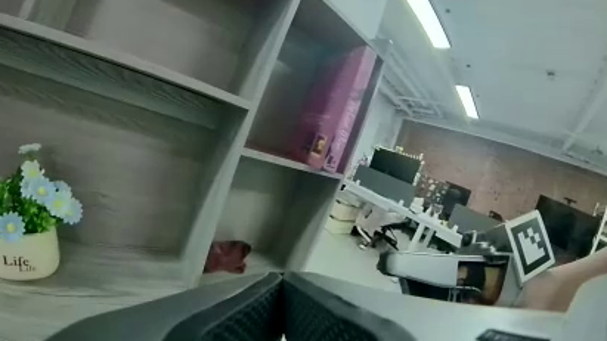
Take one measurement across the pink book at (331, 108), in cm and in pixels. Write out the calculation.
True size ≈ 24.2 cm
Opposite edges: (311, 166), (351, 52)
Size in pixels = sqrt((351 - 311)^2 + (166 - 52)^2) = 121 px
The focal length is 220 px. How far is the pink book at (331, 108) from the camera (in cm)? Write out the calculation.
Distance from the camera = focal length * true size / size in pixels = 220 * 24.2 / 121 = 44.0 cm
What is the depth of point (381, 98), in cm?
485.7
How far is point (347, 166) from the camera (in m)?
0.480
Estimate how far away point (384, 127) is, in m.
5.183
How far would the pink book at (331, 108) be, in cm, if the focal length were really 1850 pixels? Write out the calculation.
Distance from the camera = focal length * true size / size in pixels = 1850 * 24.2 / 121 = 370.0 cm
